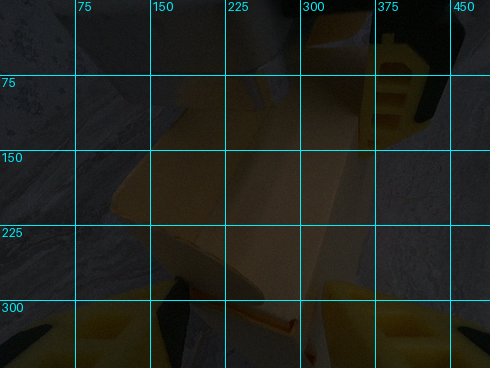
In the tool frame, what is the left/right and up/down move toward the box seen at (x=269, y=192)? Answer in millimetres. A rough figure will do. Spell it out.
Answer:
Five millimetres right and twenty-four millimetres up
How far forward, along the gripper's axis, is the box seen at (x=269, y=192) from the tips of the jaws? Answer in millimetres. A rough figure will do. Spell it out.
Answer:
Twenty-five millimetres
